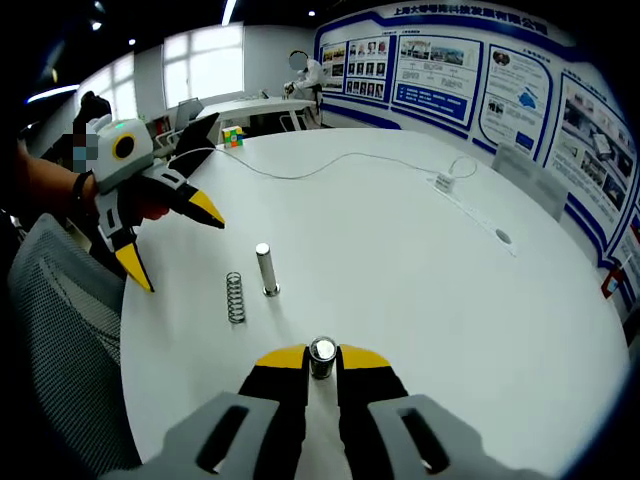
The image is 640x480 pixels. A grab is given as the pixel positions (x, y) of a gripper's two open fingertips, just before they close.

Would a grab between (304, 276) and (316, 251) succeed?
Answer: No

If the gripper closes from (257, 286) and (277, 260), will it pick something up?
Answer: Yes

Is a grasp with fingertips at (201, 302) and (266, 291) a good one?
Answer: No

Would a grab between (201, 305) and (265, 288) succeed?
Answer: No

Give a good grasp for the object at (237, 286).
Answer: [[231, 264], [240, 339]]

